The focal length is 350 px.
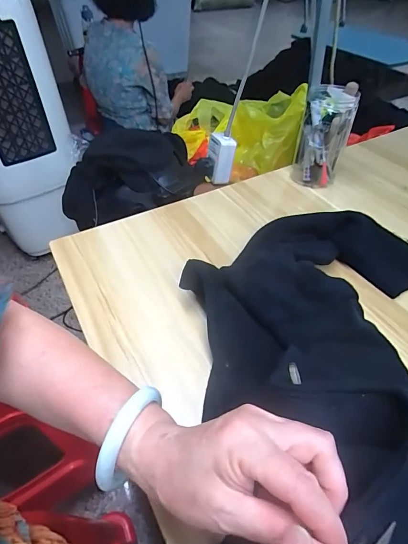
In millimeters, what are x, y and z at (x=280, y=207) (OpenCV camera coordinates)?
(133, -112, 609)

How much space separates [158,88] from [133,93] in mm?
103

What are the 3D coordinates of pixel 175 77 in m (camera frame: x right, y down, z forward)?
(-0.212, -1.422, 2.562)

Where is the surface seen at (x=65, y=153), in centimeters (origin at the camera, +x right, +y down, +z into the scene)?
(-47.5, -40.6, 120.2)

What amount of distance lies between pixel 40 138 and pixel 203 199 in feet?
2.69

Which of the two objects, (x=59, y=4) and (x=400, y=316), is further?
(x=59, y=4)

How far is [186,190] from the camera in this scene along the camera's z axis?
0.73m

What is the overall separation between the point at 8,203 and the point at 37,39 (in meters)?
0.53

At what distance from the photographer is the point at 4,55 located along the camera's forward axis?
98.6 cm

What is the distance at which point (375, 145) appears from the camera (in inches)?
29.59

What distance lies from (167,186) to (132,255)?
274 millimetres

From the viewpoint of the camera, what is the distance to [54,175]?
1.21m

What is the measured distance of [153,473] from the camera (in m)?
0.20

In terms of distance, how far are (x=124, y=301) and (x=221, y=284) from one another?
0.14 metres

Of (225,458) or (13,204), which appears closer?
(225,458)

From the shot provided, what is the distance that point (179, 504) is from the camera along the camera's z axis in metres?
0.19

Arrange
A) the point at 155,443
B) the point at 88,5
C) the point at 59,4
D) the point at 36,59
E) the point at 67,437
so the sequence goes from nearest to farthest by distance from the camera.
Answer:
1. the point at 155,443
2. the point at 67,437
3. the point at 36,59
4. the point at 88,5
5. the point at 59,4

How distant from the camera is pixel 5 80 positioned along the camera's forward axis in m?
1.02

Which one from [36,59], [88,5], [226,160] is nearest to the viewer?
[226,160]

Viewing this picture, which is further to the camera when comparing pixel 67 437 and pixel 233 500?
pixel 67 437

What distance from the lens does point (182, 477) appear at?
0.19 meters

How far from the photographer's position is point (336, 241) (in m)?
0.49

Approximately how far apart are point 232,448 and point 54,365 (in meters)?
0.15
